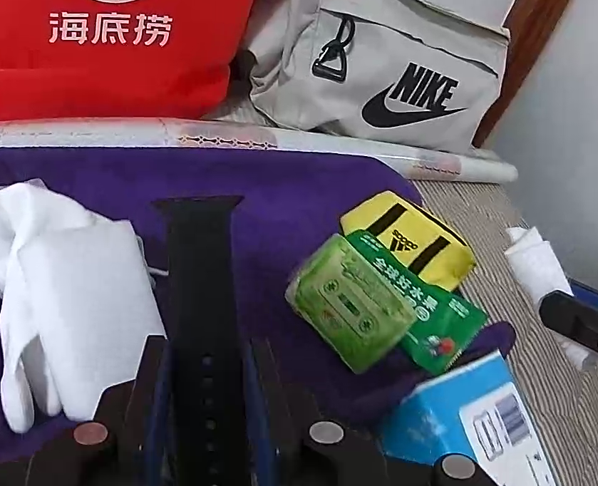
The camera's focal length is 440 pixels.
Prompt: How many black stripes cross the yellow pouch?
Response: Two black stripes cross the yellow pouch.

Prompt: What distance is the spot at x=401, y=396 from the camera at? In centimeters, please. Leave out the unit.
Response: 24.1

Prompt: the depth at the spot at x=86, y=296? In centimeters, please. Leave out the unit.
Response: 16.9

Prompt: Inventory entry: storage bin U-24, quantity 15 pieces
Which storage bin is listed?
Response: Storage bin U-24

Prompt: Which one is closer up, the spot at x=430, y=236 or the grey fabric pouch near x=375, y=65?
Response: spot at x=430, y=236

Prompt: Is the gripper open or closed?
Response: The gripper is partly open, with its fingers apart.

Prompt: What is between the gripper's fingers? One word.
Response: Strap

